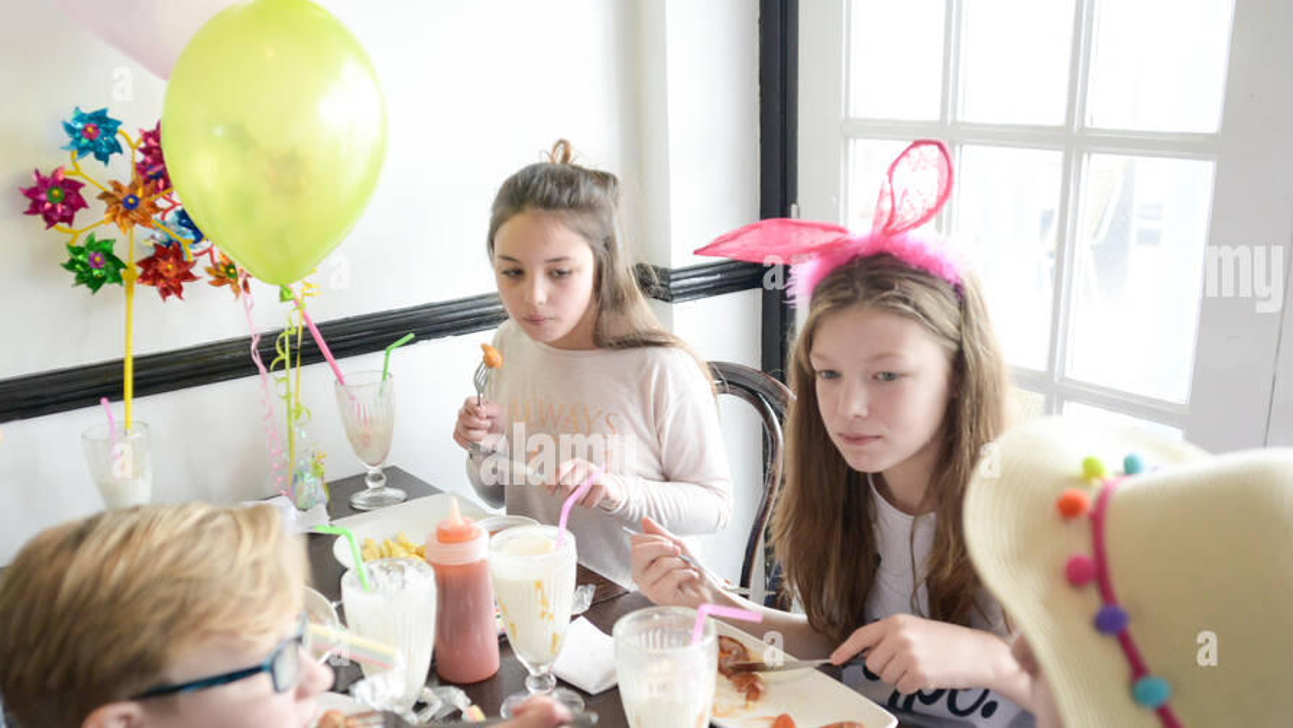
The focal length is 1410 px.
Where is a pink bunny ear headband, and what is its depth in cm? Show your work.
Position in the image: (841, 245)
Edge pixels: (696, 254), (948, 200)
Span in the image = √((948 - 696)² + (254 - 200)²) = 258 px
Actual span ≈ 26.3 cm
Distance = focal length · actual span / span in the image = 1410 · 26.3 / 258 = 143.7 cm
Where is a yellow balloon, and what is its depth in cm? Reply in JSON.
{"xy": [274, 135], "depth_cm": 165.1}
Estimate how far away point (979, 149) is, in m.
2.10
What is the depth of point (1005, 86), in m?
2.03
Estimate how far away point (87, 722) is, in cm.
91.6
